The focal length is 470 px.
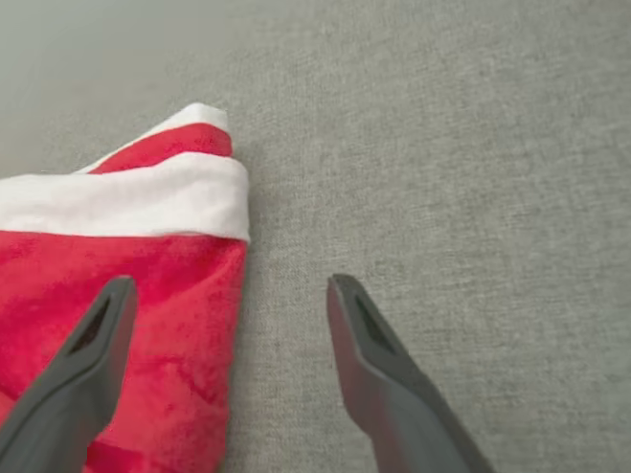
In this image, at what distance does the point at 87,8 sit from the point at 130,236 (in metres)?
0.569

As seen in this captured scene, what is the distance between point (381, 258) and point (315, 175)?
0.045m

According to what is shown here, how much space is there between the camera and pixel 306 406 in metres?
0.140

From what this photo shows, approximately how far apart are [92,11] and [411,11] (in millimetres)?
528

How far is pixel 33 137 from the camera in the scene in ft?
1.023

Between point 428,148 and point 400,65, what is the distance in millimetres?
49

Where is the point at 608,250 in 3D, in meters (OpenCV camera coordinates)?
(0.072, 0.003, 0.133)

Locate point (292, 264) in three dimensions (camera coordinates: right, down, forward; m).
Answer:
(-0.008, 0.010, 0.164)

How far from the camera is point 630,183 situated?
14.0cm

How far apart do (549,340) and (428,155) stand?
0.068 meters

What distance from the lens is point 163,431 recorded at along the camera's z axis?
0.123m

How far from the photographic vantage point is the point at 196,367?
134mm

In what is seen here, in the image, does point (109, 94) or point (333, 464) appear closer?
point (333, 464)

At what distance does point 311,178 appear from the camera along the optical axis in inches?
7.15

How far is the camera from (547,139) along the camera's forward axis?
0.155 m

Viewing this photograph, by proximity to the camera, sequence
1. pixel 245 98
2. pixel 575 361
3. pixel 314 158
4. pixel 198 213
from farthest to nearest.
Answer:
pixel 245 98, pixel 314 158, pixel 198 213, pixel 575 361

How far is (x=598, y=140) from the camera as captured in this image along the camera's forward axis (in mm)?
149

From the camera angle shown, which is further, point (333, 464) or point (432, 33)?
point (432, 33)

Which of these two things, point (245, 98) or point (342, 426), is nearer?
point (342, 426)

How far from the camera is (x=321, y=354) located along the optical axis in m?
0.145

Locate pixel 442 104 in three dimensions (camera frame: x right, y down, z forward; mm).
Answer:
(44, -47, 177)

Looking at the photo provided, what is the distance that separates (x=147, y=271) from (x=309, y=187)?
0.068 m

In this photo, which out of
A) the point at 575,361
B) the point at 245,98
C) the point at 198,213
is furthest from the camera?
the point at 245,98
